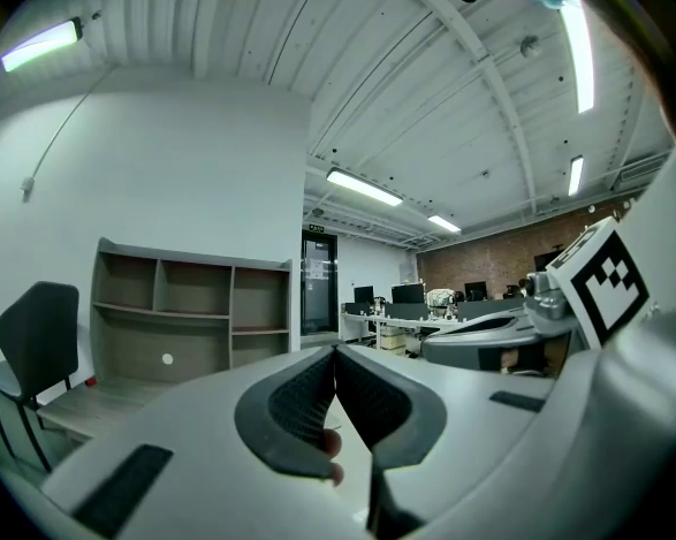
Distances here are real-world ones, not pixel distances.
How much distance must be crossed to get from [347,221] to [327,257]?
3.280ft

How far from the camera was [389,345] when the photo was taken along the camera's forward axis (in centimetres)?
286.4

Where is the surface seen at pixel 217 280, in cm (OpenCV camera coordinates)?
(-56.0, 5.3, 70.5)

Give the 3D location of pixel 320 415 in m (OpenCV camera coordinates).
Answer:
(-0.010, 0.089, 0.089)

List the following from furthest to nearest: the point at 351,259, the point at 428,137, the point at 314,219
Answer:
the point at 351,259, the point at 314,219, the point at 428,137

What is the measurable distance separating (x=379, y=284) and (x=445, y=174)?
10.542 feet

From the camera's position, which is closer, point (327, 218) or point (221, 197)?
point (221, 197)

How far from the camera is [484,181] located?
7.549ft

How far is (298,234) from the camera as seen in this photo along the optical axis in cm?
96.8

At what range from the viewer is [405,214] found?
3.676 metres

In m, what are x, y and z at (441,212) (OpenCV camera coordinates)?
(2.409, -1.308, 3.583)

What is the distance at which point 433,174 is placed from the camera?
232.4 cm

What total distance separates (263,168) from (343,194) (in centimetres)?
219.1

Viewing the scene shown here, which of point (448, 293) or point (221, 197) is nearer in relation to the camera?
point (221, 197)

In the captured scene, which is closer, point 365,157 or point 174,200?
point 174,200

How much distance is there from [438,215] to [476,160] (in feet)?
4.153

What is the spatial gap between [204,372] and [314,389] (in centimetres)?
88.6

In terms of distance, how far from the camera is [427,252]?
18.213ft

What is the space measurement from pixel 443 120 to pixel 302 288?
376.3 centimetres

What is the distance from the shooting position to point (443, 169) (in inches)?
86.08

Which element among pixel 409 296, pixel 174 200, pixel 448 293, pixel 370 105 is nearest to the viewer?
pixel 174 200

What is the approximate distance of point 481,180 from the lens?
2.286 meters

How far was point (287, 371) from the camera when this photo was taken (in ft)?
0.251
